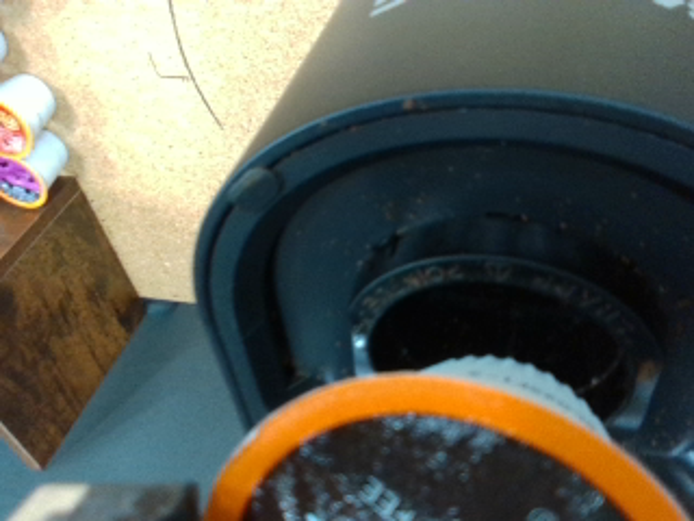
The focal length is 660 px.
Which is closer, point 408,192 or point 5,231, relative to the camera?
point 408,192

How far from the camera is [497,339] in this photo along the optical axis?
147 millimetres

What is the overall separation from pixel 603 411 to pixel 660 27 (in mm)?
70

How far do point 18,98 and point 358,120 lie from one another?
435 mm

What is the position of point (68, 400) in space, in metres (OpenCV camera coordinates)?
(-0.238, 0.116, 0.549)

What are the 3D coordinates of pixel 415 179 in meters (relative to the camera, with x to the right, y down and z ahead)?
(0.009, -0.013, 0.110)

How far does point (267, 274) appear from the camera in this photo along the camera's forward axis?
0.135m

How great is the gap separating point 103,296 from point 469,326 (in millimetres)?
500

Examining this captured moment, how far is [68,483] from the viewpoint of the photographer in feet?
1.670

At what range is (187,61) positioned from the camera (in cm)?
43.2

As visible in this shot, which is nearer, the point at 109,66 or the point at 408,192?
the point at 408,192

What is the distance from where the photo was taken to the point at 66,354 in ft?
1.782

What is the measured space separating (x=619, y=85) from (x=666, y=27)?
23mm

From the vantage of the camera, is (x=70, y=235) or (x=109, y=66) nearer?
(x=109, y=66)

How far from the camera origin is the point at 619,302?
0.347ft

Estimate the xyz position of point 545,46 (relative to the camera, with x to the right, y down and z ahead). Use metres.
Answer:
(0.026, -0.029, 0.092)

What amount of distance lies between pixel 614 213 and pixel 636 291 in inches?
0.61

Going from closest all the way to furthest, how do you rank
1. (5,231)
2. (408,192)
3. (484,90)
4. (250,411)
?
(484,90) → (408,192) → (250,411) → (5,231)

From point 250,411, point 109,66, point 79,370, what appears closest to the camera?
point 250,411

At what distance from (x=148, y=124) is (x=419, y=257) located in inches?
16.15

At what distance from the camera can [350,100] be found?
3.78 inches

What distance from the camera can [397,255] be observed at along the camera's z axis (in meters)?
0.118

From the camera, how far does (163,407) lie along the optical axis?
0.540 metres
